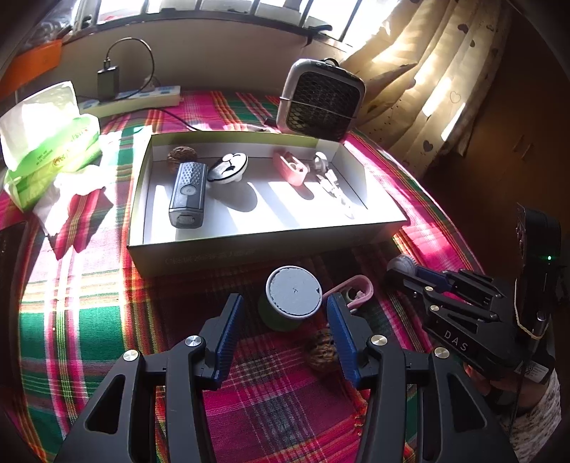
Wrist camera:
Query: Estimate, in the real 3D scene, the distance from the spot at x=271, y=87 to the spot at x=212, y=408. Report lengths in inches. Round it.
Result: 26 in
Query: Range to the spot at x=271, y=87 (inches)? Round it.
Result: 20 in
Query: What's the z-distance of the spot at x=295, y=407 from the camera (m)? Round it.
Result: 0.11 m
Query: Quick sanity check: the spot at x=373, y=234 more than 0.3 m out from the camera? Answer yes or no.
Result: no
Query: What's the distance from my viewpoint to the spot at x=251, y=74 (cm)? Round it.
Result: 45 cm
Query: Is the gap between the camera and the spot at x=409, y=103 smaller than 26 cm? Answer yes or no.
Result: no
